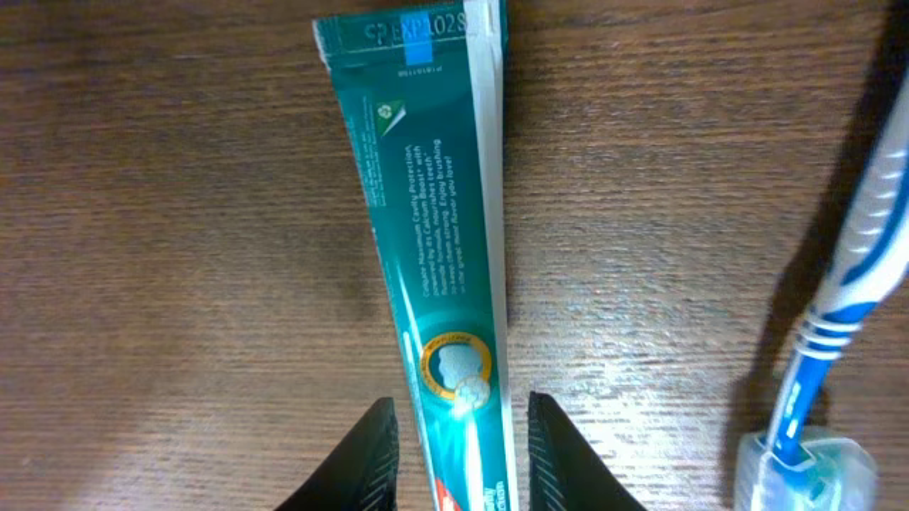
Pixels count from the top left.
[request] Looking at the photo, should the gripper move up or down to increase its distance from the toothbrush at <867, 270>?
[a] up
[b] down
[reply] b
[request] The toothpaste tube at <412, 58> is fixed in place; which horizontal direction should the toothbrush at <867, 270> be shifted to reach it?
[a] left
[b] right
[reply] a
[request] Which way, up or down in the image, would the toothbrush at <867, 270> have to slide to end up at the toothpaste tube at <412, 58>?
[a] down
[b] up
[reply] b
